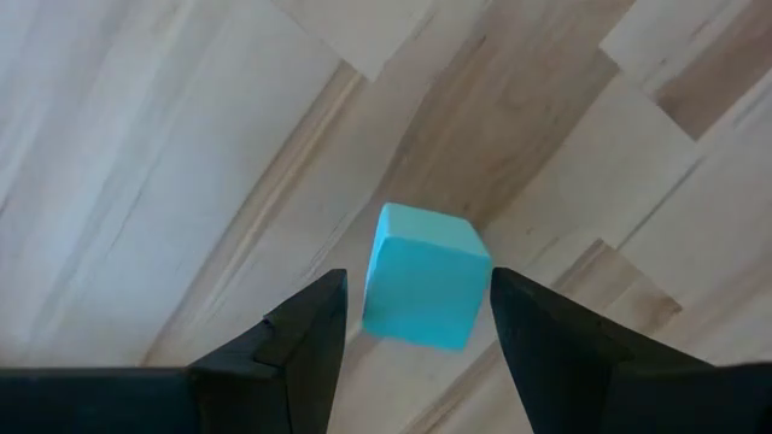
Input: Determine the physical width of the teal cube.
Output: About 1.2 inches
